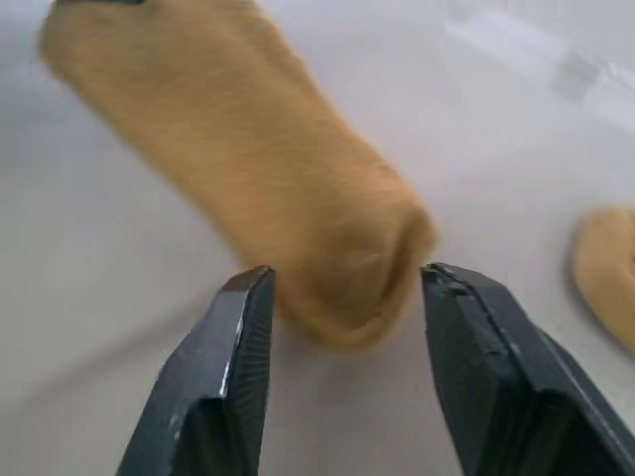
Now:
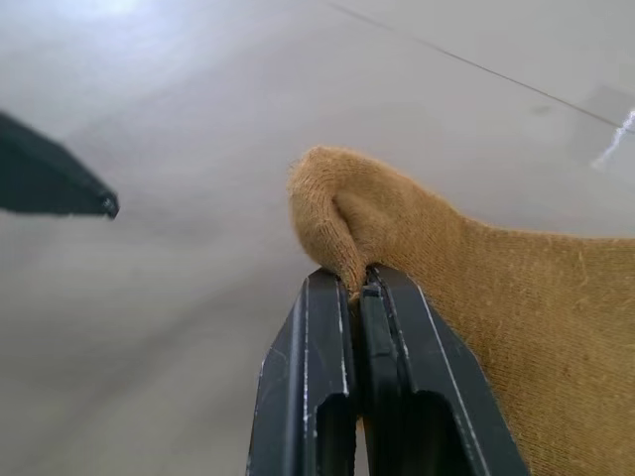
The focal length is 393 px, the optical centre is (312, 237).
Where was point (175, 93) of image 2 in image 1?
out of view
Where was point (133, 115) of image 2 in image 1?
out of view
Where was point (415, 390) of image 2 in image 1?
on the gripper
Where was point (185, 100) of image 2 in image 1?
out of view
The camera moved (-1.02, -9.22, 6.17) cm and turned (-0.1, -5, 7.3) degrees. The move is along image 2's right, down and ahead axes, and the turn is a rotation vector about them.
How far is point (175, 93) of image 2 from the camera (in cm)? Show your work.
Match in image 1: out of view, so can't triangulate
Estimated depth ≈ 22.1 cm
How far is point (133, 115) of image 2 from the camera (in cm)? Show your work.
Match in image 1: out of view, so can't triangulate
Estimated depth ≈ 21.3 cm
